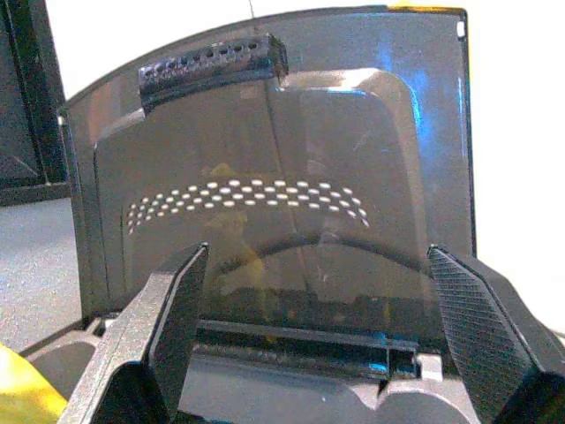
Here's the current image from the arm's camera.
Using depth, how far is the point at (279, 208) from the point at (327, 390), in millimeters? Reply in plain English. The vector from the point at (279, 208) to the point at (327, 390) has a length of 166mm.
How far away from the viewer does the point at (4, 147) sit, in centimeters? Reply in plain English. The camera is separated from the point at (4, 147) by 63.7cm.
